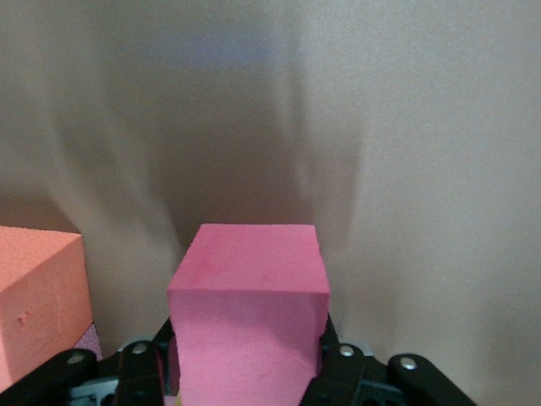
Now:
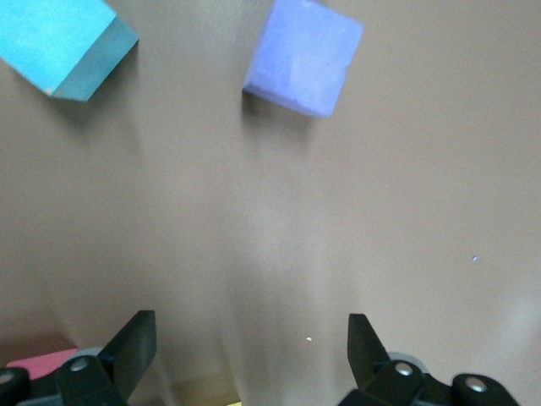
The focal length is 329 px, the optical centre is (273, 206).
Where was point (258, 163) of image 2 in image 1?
out of view
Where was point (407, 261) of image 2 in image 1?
out of view
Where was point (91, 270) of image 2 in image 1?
[364, 93]
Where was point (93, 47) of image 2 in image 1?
out of view
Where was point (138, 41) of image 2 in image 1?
out of view
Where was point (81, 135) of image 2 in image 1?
out of view
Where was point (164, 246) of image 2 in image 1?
[516, 68]
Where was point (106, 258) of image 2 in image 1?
[400, 73]
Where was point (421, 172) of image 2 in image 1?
out of view
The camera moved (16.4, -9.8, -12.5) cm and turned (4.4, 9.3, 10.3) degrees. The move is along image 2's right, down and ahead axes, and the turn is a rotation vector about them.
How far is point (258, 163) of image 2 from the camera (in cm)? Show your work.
Match in image 1: out of view, so can't triangulate
Estimated depth ~ 27.9 cm
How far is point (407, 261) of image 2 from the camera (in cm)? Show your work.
Match in image 1: out of view, so can't triangulate
Estimated depth ~ 33.2 cm
